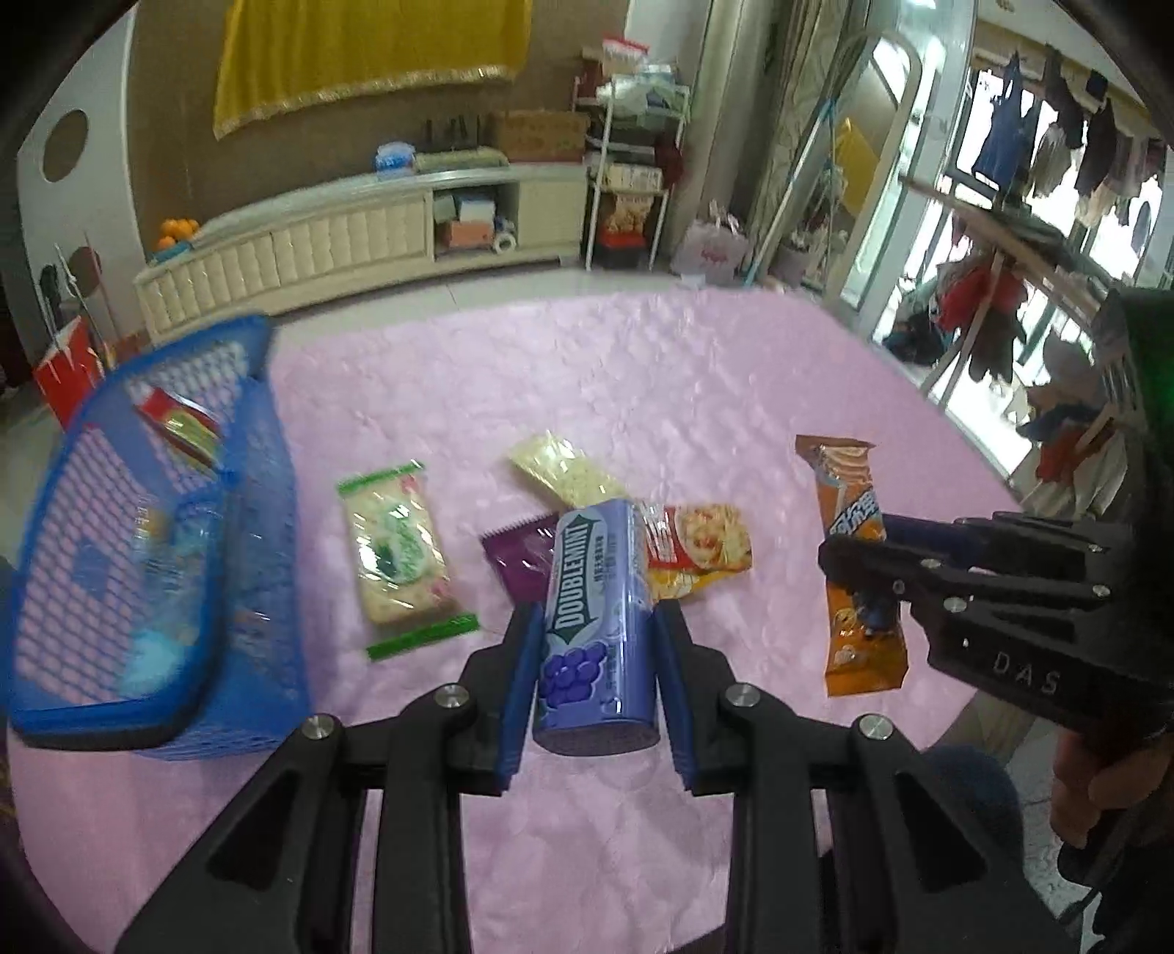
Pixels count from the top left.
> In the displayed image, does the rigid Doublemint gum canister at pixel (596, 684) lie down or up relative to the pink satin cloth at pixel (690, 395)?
down
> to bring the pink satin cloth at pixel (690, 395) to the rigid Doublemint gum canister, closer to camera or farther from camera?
closer
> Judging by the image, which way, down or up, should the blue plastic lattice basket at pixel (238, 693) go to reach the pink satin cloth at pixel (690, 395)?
up
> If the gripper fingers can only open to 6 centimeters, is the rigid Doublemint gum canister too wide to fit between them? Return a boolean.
False
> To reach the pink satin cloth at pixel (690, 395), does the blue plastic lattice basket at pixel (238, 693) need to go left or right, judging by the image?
right
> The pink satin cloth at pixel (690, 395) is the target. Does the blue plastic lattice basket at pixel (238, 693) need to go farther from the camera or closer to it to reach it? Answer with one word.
farther
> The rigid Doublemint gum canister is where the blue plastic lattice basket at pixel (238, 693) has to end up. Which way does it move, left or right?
right
